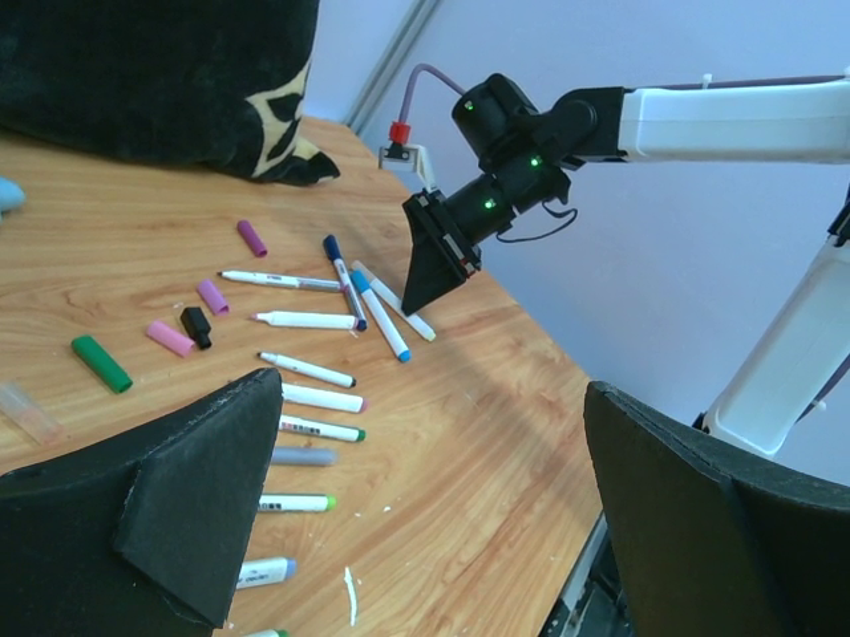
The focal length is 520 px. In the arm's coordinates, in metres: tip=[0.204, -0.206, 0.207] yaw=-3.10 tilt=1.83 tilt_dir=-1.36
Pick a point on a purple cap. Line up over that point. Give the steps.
Purple cap: at (213, 296)
Where the gripper would land: below the picture
Gap right in the picture ≈ -0.087 m
Gap up in the picture ≈ 0.237 m
Picture right, in the arm's axes = (cos(yaw), sin(yaw)) = (cos(-3.10), sin(-3.10)) = (-0.999, -0.042)
Picture up, in the arm's axes = (-sin(yaw), cos(yaw)) = (0.042, -0.999)
Move = gap right × picture right + gap up × picture up = -0.087 × (-0.999, -0.042) + 0.237 × (0.042, -0.999) = (0.097, -0.233) m
New position = tip + move = (0.204, -0.206) + (0.097, -0.233) = (0.301, -0.439) m
Distance to move = √(0.097² + (-0.233)²) = 0.252 m
Lined up before the move (within 0.02 m)? 0.252 ≥ 0.02, so no
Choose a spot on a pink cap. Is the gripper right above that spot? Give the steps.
Pink cap: at (170, 339)
Where the gripper would land: below the picture
Gap right in the picture ≈ -0.094 m
Gap up in the picture ≈ 0.175 m
Picture right, in the arm's axes = (cos(yaw), sin(yaw)) = (cos(-3.10), sin(-3.10)) = (-0.999, -0.042)
Picture up, in the arm's axes = (-sin(yaw), cos(yaw)) = (0.042, -0.999)
Move = gap right × picture right + gap up × picture up = -0.094 × (-0.999, -0.042) + 0.175 × (0.042, -0.999) = (0.101, -0.171) m
New position = tip + move = (0.204, -0.206) + (0.101, -0.171) = (0.305, -0.377) m
Distance to move = √(0.101² + (-0.171)²) = 0.199 m
Lined up (within 0.02 m)? 0.199 ≥ 0.02, so no
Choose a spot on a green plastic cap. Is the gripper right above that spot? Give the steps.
Green plastic cap: at (100, 362)
Where the gripper would land: below the picture
Gap right in the picture ≈ -0.117 m
Gap up in the picture ≈ 0.130 m
Picture right, in the arm's axes = (cos(yaw), sin(yaw)) = (cos(-3.10), sin(-3.10)) = (-0.999, -0.042)
Picture up, in the arm's axes = (-sin(yaw), cos(yaw)) = (0.042, -0.999)
Move = gap right × picture right + gap up × picture up = -0.117 × (-0.999, -0.042) + 0.130 × (0.042, -0.999) = (0.122, -0.125) m
New position = tip + move = (0.204, -0.206) + (0.122, -0.125) = (0.326, -0.331) m
Distance to move = √(0.122² + (-0.125)²) = 0.175 m
Lined up (within 0.02 m)? 0.175 ≥ 0.02, so no
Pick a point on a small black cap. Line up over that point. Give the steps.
Small black cap: at (197, 327)
Where the gripper would land: below the picture
Gap right in the picture ≈ -0.083 m
Gap up in the picture ≈ 0.193 m
Picture right, in the arm's axes = (cos(yaw), sin(yaw)) = (cos(-3.10), sin(-3.10)) = (-0.999, -0.042)
Picture up, in the arm's axes = (-sin(yaw), cos(yaw)) = (0.042, -0.999)
Move = gap right × picture right + gap up × picture up = -0.083 × (-0.999, -0.042) + 0.193 × (0.042, -0.999) = (0.091, -0.189) m
New position = tip + move = (0.204, -0.206) + (0.091, -0.189) = (0.295, -0.395) m
Distance to move = √(0.091² + (-0.189)²) = 0.210 m
Lined up before the move (within 0.02 m)? 0.210 ≥ 0.02, so no
